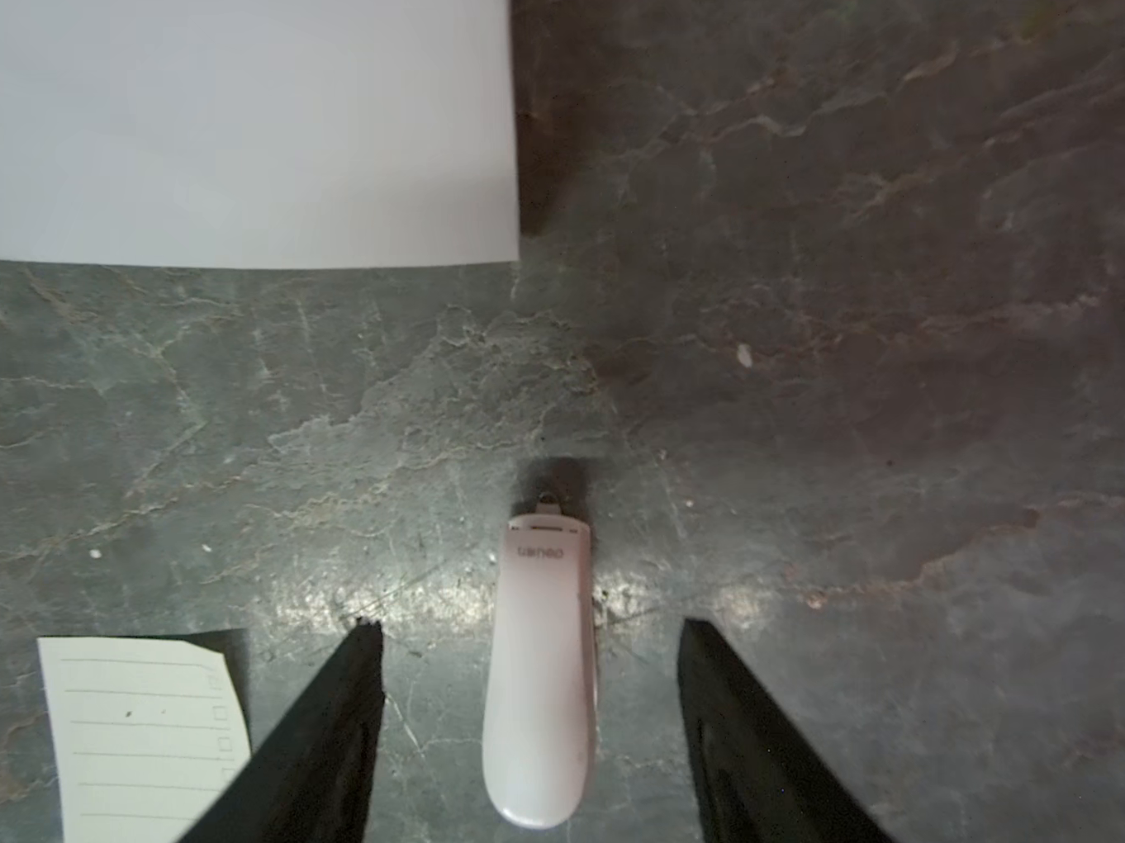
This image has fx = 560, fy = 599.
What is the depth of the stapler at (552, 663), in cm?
13.1
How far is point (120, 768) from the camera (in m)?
0.182
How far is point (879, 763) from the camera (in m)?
0.151
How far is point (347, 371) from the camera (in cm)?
16.1
